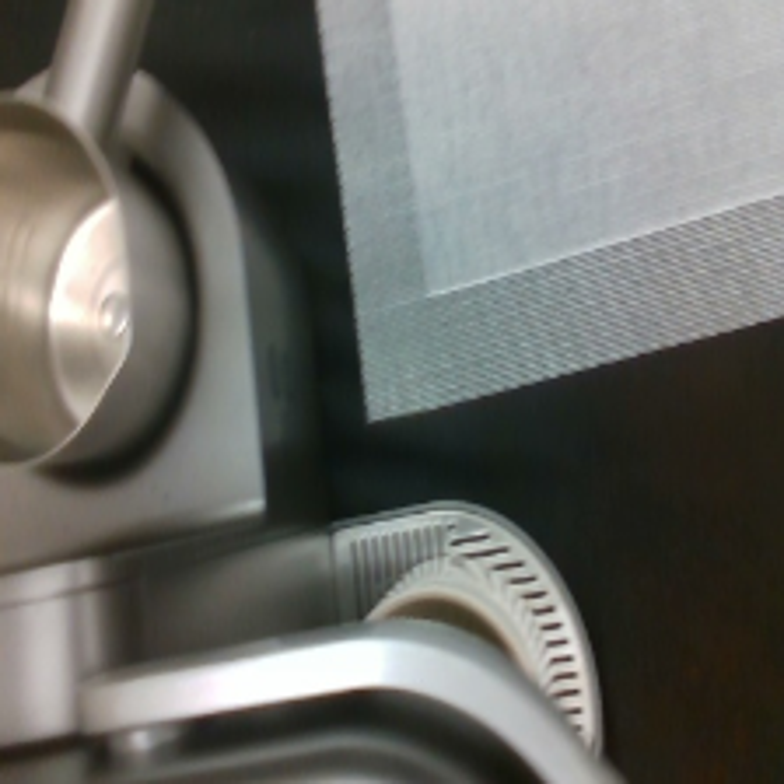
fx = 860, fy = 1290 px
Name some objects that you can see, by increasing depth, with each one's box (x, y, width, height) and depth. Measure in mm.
1. silver coffee machine: [0, 0, 616, 784]; 256 mm
2. gray woven placemat: [318, 0, 466, 420]; 473 mm

